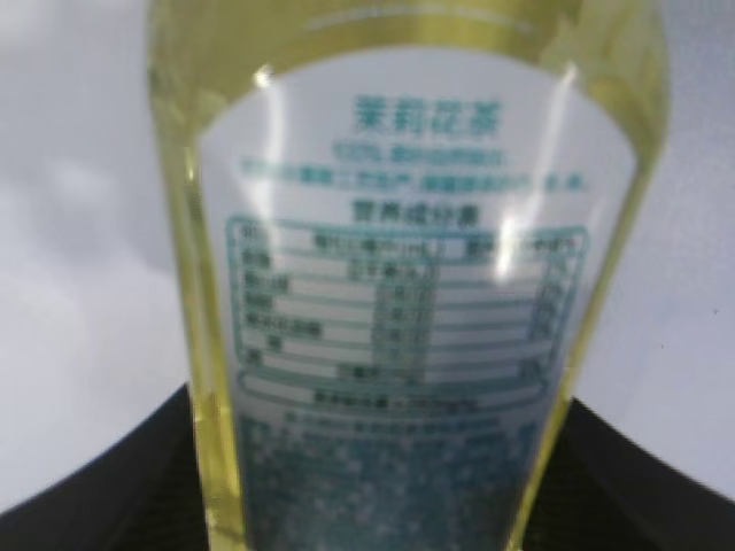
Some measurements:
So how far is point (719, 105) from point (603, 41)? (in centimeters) 2.7 centimeters
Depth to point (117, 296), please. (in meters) 0.136 meters
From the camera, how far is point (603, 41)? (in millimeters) 113 millimeters
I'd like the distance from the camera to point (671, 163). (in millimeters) 122 millimeters
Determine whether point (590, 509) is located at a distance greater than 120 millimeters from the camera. no
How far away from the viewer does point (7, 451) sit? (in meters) 0.164 meters
